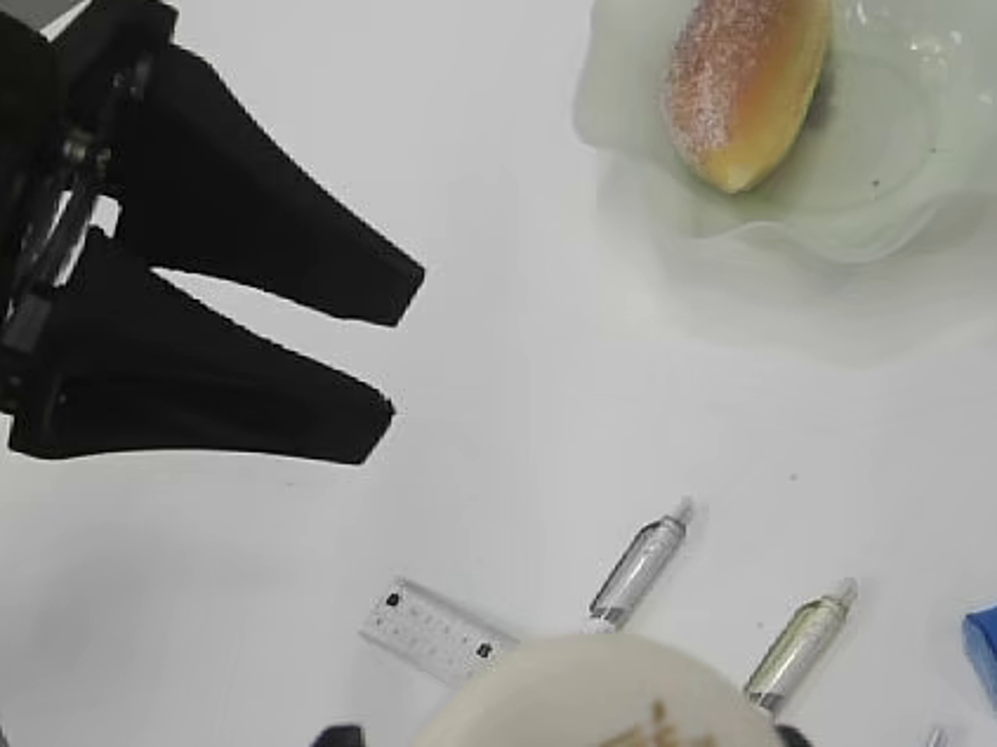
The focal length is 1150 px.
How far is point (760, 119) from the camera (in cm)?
52.3
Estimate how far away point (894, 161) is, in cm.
53.9
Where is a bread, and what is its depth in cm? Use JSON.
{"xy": [750, 76], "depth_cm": 52.3}
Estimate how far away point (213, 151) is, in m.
0.277
